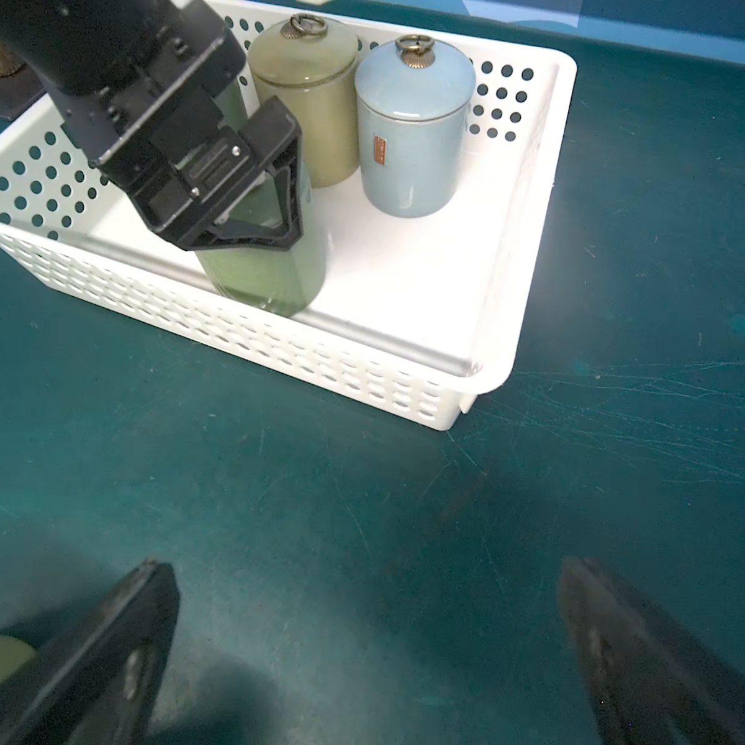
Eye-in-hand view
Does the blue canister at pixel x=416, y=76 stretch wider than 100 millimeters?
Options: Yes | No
No
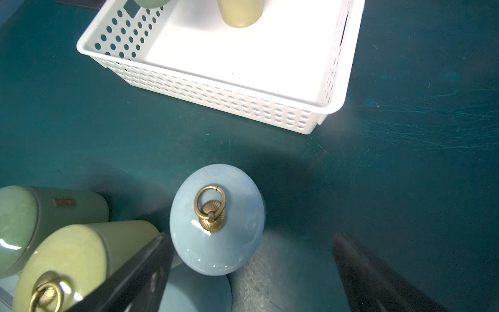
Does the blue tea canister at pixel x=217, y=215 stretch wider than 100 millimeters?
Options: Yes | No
No
